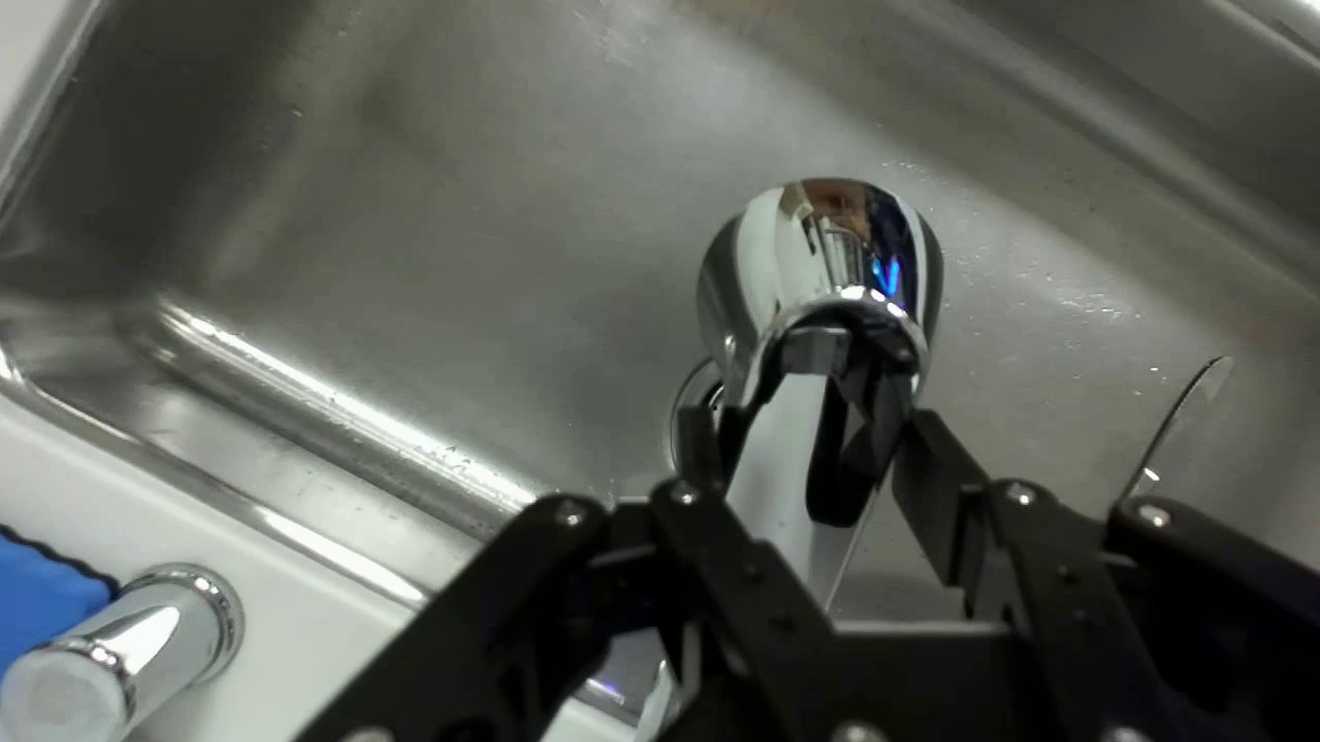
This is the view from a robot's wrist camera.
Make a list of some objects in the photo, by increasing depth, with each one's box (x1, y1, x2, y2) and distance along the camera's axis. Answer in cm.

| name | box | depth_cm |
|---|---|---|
| chrome faucet | [635, 179, 943, 742] | 17.2 |
| chrome faucet | [0, 564, 244, 742] | 29.2 |
| blue sponge | [0, 526, 116, 678] | 29.9 |
| stainless steel sink | [0, 0, 1320, 605] | 46.3 |

